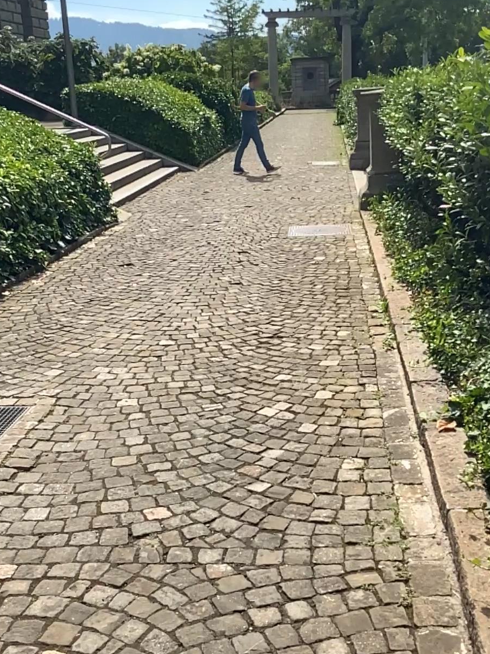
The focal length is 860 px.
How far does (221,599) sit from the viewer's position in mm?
2546

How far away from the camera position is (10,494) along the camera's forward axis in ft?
10.7

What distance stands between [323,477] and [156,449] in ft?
2.46

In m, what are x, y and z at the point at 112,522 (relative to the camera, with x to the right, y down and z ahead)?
(-0.47, 0.69, 3.03)

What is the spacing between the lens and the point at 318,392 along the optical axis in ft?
13.6

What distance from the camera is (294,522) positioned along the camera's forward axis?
2971 mm

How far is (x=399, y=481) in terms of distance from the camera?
3197mm

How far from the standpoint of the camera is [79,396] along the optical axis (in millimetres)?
4220

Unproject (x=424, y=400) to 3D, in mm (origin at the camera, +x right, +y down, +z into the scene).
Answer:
(825, 340, 3942)

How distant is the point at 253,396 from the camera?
4150mm

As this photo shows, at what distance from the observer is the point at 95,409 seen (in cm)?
407

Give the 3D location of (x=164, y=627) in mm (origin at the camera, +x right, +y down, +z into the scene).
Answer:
(-227, 851, 2426)

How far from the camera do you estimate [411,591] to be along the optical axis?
8.21 ft
